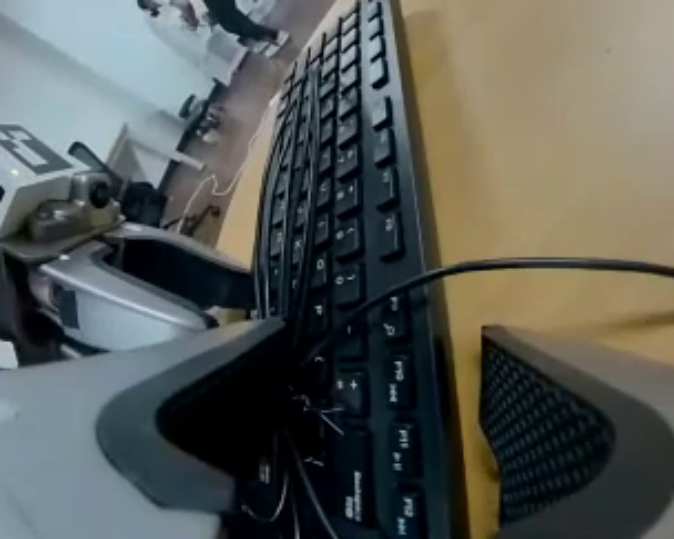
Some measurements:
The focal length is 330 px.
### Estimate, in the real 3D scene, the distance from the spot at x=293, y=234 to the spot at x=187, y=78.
4.07 metres

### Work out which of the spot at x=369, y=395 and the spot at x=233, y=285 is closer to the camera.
the spot at x=369, y=395

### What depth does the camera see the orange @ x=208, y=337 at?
I don't see an orange.

